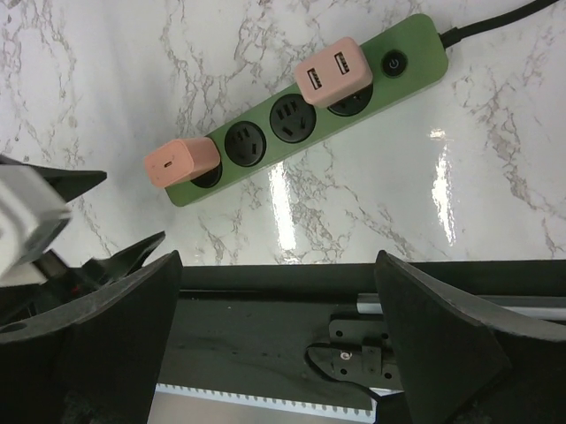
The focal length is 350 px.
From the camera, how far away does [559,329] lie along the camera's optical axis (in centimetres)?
7.0

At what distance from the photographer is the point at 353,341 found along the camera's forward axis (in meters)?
0.319

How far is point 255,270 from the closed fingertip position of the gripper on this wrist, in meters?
0.200

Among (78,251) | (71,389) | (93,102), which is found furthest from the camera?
(78,251)

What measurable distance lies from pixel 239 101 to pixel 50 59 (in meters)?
0.224

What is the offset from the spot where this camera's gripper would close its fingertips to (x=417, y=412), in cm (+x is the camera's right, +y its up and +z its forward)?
(4.4, -4.0, -4.4)

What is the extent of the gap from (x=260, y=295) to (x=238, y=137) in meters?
0.161

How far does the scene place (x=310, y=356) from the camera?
32.9cm

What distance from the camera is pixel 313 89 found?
0.688 ft

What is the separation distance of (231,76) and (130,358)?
0.259m

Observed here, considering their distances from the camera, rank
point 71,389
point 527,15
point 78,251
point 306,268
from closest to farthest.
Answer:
point 71,389
point 527,15
point 306,268
point 78,251

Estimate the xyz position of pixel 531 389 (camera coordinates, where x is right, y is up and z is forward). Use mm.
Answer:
(43, -30, 59)

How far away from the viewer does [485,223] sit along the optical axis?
0.263m

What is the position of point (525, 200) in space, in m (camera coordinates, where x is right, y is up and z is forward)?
(0.179, 0.009, 0.251)

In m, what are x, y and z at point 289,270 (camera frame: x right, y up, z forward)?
(0.008, -0.055, 0.331)

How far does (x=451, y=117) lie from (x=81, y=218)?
1.305ft

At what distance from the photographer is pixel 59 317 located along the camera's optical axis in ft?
0.266

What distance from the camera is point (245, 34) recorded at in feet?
0.948

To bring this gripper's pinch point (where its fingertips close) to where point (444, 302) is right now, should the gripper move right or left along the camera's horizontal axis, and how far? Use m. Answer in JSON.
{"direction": "right", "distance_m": 0.044}

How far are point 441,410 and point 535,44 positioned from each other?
248mm

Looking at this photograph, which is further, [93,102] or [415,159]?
[93,102]

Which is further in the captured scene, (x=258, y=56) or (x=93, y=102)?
(x=93, y=102)

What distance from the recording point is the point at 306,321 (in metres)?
0.334

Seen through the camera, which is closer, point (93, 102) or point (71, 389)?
point (71, 389)

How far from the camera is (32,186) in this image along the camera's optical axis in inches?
6.93

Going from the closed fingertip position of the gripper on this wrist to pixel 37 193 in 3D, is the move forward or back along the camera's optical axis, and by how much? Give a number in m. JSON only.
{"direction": "forward", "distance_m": 0.027}

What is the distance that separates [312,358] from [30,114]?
409 mm
